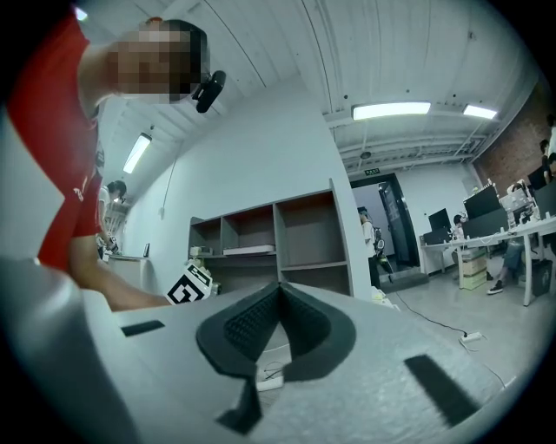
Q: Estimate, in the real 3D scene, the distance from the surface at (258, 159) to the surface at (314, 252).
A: Just about 70.8 centimetres.
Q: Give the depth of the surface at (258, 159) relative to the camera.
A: I'd estimate 86.5 centimetres.
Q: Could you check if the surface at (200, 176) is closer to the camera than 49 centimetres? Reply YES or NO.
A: NO
